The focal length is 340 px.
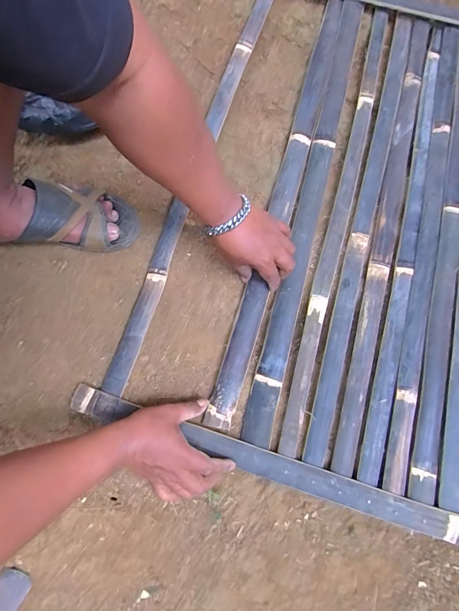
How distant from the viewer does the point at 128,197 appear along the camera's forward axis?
1.945ft

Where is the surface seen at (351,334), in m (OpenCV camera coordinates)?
(0.191, 0.045, 0.530)

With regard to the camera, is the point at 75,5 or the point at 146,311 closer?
the point at 75,5

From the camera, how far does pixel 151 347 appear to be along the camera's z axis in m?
0.529

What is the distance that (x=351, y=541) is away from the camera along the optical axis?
472 mm

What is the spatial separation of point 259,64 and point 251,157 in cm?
20.4

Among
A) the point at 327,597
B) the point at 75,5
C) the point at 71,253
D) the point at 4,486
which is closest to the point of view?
the point at 75,5

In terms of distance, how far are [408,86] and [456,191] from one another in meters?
0.222

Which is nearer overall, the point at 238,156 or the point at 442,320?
the point at 442,320

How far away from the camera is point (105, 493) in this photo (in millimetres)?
496

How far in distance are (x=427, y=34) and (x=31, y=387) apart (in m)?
0.933

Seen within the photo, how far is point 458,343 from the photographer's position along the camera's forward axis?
1.693ft

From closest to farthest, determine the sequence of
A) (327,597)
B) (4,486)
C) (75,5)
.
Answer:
(75,5)
(4,486)
(327,597)

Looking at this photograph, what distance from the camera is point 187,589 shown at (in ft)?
1.515

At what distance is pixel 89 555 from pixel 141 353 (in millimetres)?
286

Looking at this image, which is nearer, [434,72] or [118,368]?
[118,368]

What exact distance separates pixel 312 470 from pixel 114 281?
0.412 meters

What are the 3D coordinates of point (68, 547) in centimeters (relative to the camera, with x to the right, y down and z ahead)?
(-22.8, 34.3, 47.7)

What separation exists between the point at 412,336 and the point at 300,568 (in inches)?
14.32

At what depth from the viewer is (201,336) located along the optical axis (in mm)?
528

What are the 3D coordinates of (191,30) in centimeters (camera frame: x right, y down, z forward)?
(-7.4, -53.9, 66.0)

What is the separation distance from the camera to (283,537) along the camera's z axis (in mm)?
467

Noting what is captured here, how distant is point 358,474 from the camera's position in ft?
1.535
